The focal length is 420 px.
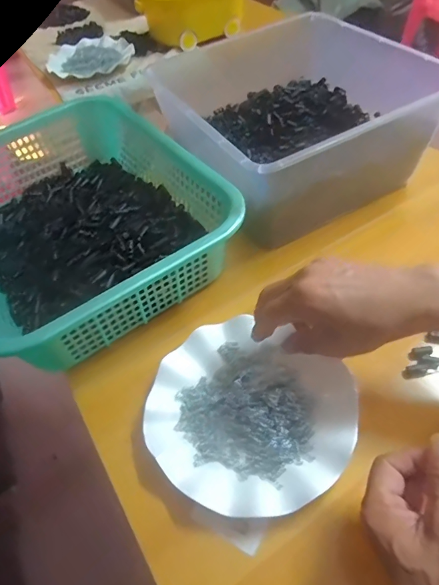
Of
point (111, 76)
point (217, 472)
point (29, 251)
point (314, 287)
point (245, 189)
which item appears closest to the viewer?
point (314, 287)

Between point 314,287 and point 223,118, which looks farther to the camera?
point 223,118

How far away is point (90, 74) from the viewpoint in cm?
86.1

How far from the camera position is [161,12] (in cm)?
87.5

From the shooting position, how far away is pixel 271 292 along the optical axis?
367 millimetres

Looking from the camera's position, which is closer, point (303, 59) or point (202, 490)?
point (202, 490)

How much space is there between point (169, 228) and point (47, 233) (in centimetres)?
16.5

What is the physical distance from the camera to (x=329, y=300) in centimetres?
31.8

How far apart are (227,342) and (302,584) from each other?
212mm

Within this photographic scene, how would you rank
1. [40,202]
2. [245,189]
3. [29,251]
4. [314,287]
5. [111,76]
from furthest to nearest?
[111,76] → [40,202] → [29,251] → [245,189] → [314,287]

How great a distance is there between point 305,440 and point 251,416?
0.05 metres

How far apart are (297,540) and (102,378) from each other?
9.30 inches

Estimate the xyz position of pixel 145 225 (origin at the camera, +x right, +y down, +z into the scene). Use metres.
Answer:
(-0.089, -0.081, 0.510)

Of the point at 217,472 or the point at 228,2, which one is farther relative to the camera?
the point at 228,2

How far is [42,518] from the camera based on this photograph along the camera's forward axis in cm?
82.0

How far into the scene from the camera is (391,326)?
0.32m

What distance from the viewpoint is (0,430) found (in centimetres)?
82.9

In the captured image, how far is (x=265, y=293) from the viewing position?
0.37 metres

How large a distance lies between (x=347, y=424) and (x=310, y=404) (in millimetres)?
37

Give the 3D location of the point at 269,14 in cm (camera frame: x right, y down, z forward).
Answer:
(12.4, -69.4, 105.9)

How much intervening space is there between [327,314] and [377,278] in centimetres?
4.9

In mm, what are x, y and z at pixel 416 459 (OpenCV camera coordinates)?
(138, 117, 296)

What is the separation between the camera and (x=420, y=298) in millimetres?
314
